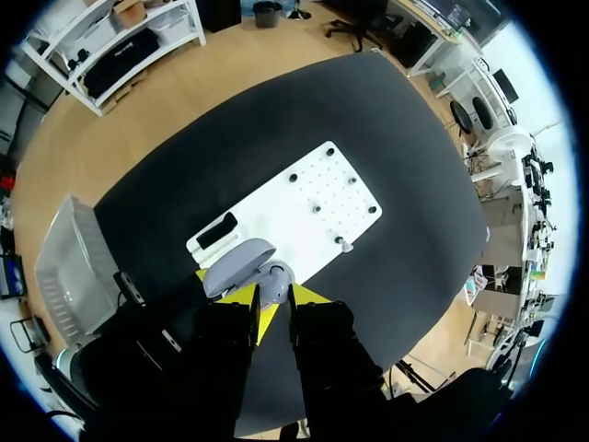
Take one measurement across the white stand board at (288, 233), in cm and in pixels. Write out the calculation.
True size ≈ 15.7 cm
Edge pixels: (257, 190), (316, 272)
Size in pixels = √((316 − 257)² + (272 − 190)²) = 101 px
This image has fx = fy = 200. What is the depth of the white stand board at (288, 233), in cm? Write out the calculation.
Distance from the camera = focal length × true size / size in pixels = 200 × 15.7 / 101 = 31.1 cm
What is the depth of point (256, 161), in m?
0.308
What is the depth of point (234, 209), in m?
0.290
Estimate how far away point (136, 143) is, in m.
1.013
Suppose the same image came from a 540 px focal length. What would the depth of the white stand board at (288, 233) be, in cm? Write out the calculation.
Distance from the camera = focal length × true size / size in pixels = 540 × 15.7 / 101 = 83.9 cm
